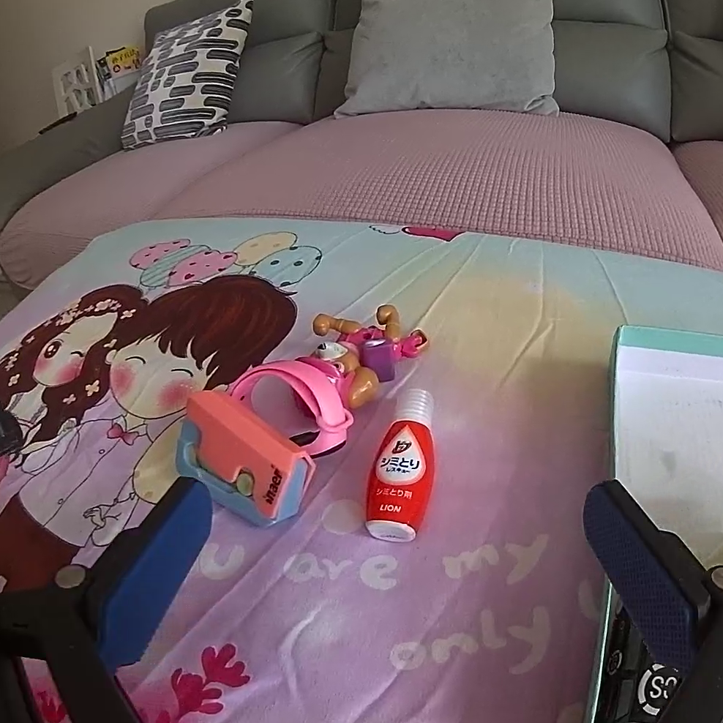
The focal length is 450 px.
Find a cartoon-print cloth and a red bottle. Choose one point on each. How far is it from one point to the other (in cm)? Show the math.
Cartoon-print cloth: pixel (459, 601), depth ~ 15.6 cm
Red bottle: pixel (401, 466), depth ~ 18.7 cm
Difference across the image ~ 5.4 cm
Depth difference = 18.7 - 15.6 = 3.1 cm
Distance = sqrt(difference across the image**2 + depth difference**2) = sqrt(5.4**2 + 3.1**2) = 6.2 cm
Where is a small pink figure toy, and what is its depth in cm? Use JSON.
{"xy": [367, 349], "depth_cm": 23.1}
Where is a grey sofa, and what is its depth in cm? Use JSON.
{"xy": [610, 71], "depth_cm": 66.4}
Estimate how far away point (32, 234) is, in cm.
76.1
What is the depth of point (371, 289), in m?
0.309
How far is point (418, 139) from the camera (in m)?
0.573
